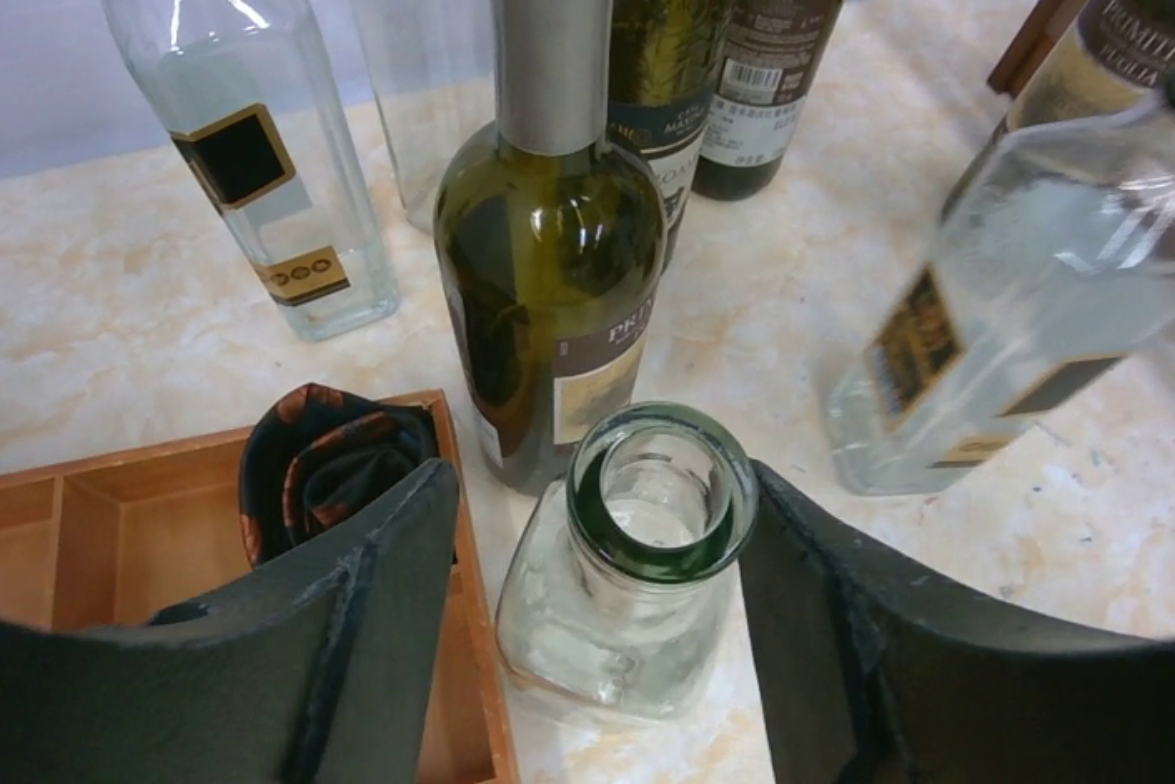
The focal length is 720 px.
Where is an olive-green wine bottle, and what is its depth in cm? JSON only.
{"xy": [550, 217], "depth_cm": 19.7}
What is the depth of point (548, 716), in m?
0.327
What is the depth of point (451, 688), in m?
0.327
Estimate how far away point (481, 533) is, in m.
0.364
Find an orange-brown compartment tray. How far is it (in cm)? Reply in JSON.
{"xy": [65, 546], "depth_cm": 30.8}
